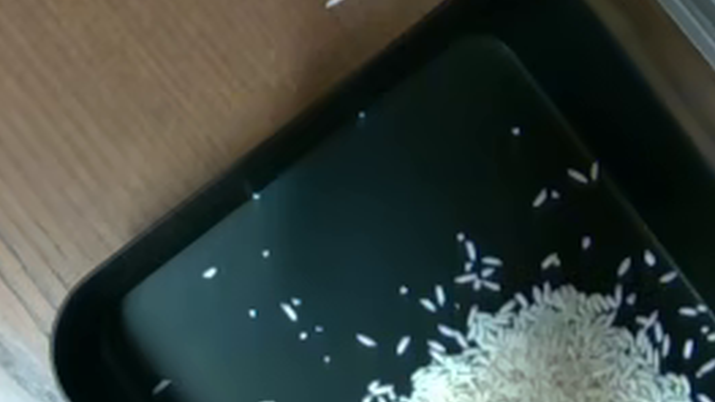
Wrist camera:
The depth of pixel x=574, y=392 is 12 inches.
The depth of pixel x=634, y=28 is 12 inches.
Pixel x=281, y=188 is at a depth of 11 inches.
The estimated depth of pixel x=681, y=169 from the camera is 12 inches.
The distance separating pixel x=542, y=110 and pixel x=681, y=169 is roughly 2 inches.
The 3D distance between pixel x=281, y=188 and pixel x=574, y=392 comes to 5 inches.
